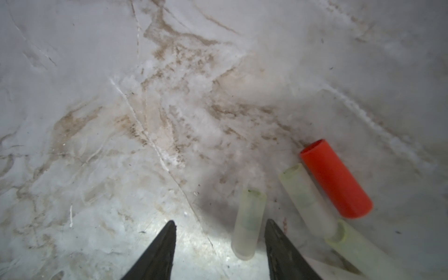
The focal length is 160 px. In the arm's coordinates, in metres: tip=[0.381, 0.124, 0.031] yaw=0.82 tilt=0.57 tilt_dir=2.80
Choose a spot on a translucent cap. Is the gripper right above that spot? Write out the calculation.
Translucent cap: at (248, 223)
Where the gripper would land: (223, 217)
Gap right in the picture: about 0.017 m
Gap up in the picture: about -0.002 m
Picture right, in the arm's axes = (cos(yaw), sin(yaw)) = (cos(0.82), sin(0.82)) = (0.682, 0.731)
Picture up, in the arm's axes = (-sin(yaw), cos(yaw)) = (-0.731, 0.682)
Move = gap right * picture right + gap up * picture up = 0.017 * (0.682, 0.731) + (-0.002) * (-0.731, 0.682) = (0.013, 0.011) m
Goal = tip + move = (0.381, 0.124) + (0.013, 0.011) = (0.394, 0.135) m
Length of the move = sqrt(0.013^2 + 0.011^2) = 0.017 m
Lined up (within 0.02 m)? 0.017 < 0.02, so yes
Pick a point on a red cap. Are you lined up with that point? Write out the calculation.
Red cap: at (335, 178)
Where the gripper would land: (223, 217)
Gap right in the picture: about 0.062 m
Gap up in the picture: about 0.030 m
Picture right, in the arm's axes = (cos(yaw), sin(yaw)) = (cos(0.82), sin(0.82)) = (0.682, 0.731)
Picture up, in the arm's axes = (-sin(yaw), cos(yaw)) = (-0.731, 0.682)
Move = gap right * picture right + gap up * picture up = 0.062 * (0.682, 0.731) + 0.030 * (-0.731, 0.682) = (0.020, 0.066) m
Goal = tip + move = (0.381, 0.124) + (0.020, 0.066) = (0.401, 0.190) m
Length of the move = sqrt(0.020^2 + 0.066^2) = 0.069 m
Lined up (within 0.02 m)? 0.069 >= 0.02, so no
